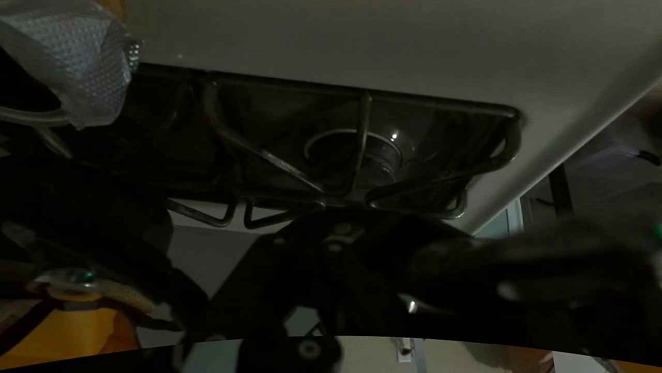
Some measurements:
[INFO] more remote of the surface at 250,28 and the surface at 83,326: surface at 83,326
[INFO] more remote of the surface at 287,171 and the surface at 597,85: surface at 287,171
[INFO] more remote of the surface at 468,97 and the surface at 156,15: surface at 468,97
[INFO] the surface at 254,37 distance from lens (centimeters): 21.7
